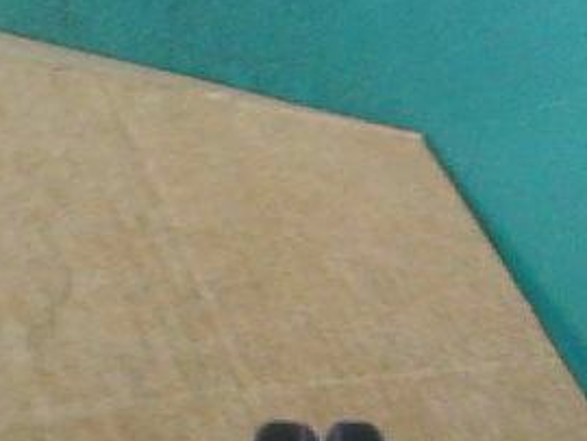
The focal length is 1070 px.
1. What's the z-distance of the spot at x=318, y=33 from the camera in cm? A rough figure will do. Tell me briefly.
Close to 25 cm.
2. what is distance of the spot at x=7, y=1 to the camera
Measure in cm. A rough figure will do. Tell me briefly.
That's 33 cm.
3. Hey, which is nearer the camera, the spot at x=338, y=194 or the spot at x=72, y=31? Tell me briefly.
The spot at x=338, y=194 is closer to the camera.
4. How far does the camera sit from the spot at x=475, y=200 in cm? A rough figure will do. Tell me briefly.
About 23 cm from the camera.
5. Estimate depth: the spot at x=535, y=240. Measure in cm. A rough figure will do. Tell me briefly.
Close to 22 cm.
